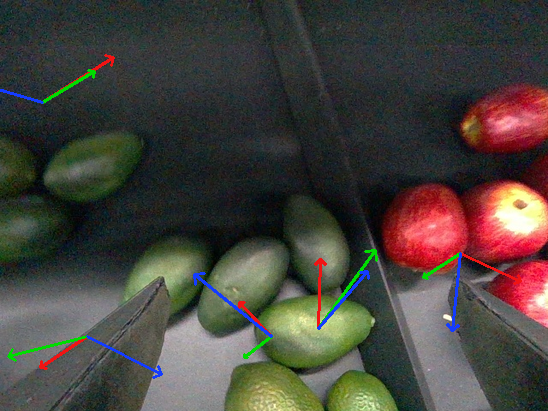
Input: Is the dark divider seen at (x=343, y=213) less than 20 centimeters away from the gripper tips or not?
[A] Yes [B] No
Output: B
